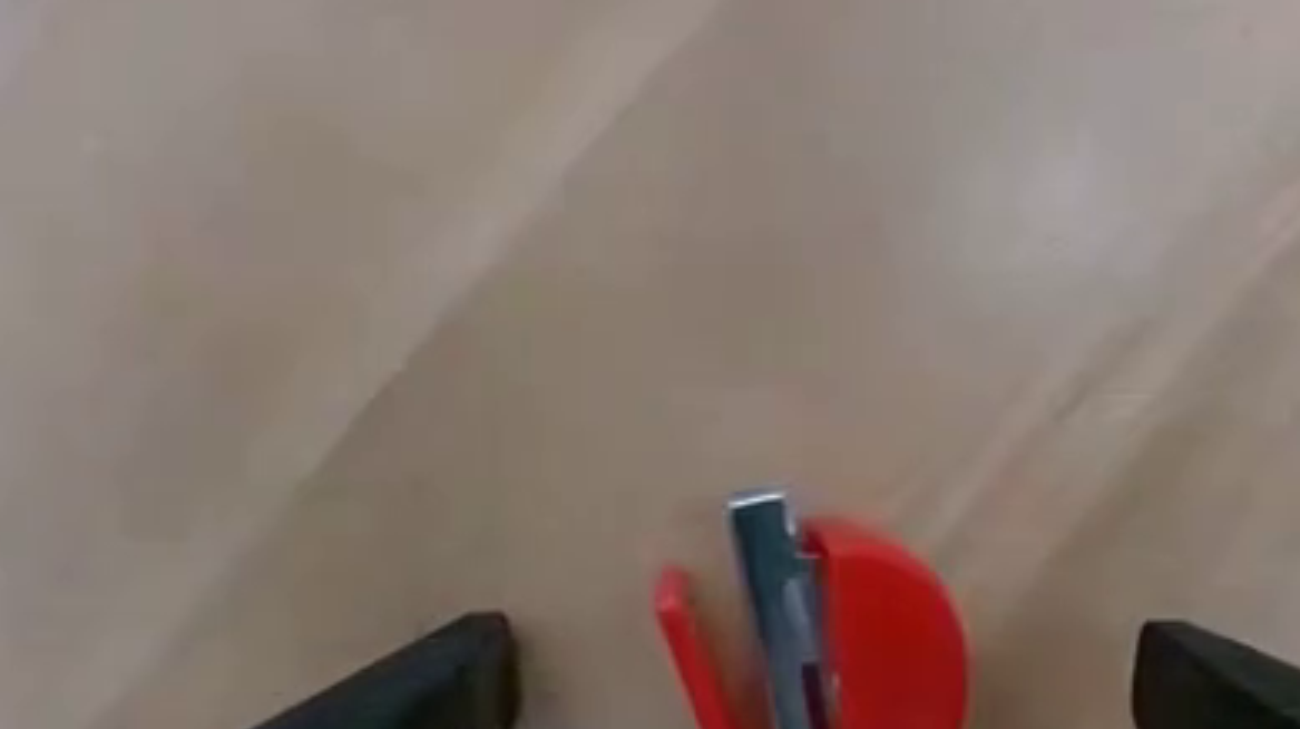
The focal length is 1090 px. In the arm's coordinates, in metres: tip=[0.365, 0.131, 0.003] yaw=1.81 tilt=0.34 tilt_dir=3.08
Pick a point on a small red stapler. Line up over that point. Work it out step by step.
Small red stapler: at (820, 723)
Going straight down, the gripper lands at: (829, 690)
Gap right in the picture ≈ -0.004 m
Gap up in the picture ≈ 0.000 m
Picture right, in the arm's axes = (cos(yaw), sin(yaw)) = (cos(1.81), sin(1.81)) = (-0.237, 0.972)
Picture up, in the arm's axes = (-sin(yaw), cos(yaw)) = (-0.972, -0.237)
Move = gap right × picture right + gap up × picture up = -0.004 × (-0.237, 0.972) + 0.000 × (-0.972, -0.237) = (0.001, -0.004) m
New position = tip + move = (0.365, 0.131) + (0.001, -0.004) = (0.366, 0.127) m
Length of the move = √(0.001² + (-0.004)²) = 0.004 m
Lined up to begin with (within 0.02 m)? 0.004 < 0.02, so yes
